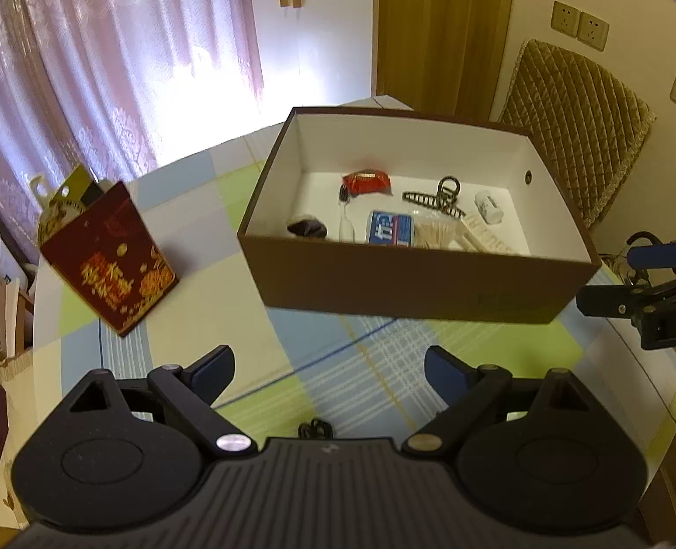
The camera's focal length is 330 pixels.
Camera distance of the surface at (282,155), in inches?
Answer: 14.6 in
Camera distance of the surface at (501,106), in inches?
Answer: 33.1 in
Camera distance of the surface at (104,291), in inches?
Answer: 10.7 in
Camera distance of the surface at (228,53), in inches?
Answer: 42.3 in
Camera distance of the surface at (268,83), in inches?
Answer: 47.0 in
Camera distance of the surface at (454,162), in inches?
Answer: 17.4 in
